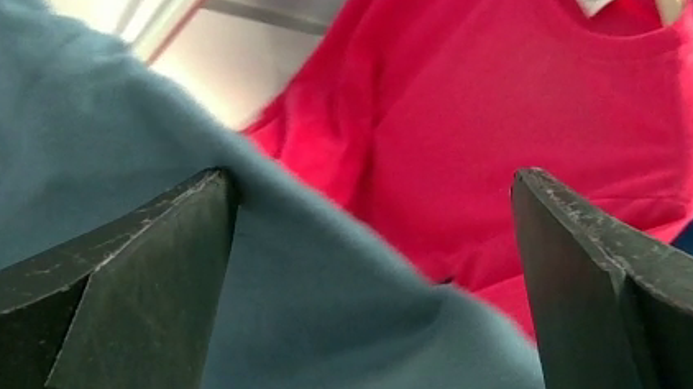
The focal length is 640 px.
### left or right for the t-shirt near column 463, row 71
Right, as far as I can tell.

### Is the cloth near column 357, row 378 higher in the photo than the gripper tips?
No.

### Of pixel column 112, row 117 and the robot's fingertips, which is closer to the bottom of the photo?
The robot's fingertips are closer to the bottom edge than pixel column 112, row 117.

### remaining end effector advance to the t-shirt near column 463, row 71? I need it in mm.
Around 306 mm forward.

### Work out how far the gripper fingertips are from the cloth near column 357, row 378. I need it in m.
Roughly 0.047 m.

